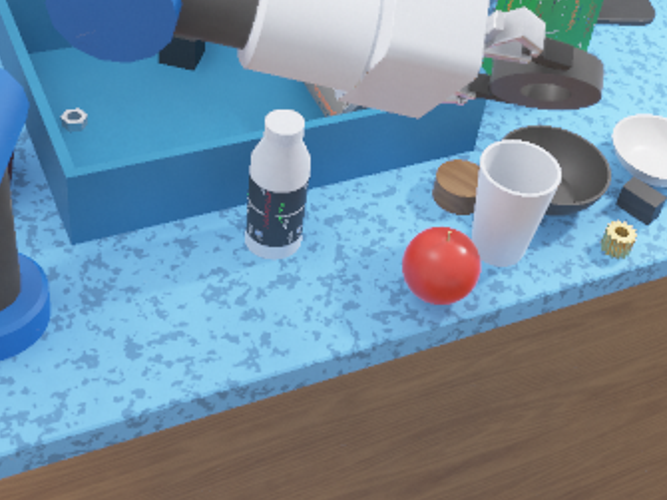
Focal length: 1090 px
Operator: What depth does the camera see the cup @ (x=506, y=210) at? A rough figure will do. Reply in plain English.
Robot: From the lens, the cup @ (x=506, y=210) is about 35 inches away.
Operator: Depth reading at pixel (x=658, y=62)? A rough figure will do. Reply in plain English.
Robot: Measured from the camera, pixel (x=658, y=62) is 46 inches away.
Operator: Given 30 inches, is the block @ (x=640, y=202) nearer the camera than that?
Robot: No.
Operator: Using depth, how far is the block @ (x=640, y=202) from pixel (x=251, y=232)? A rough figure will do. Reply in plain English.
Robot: The straight-line distance between the block @ (x=640, y=202) and pixel (x=251, y=232) is 14 inches.
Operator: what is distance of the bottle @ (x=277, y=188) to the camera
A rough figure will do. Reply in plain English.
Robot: The depth of the bottle @ (x=277, y=188) is 34 inches.
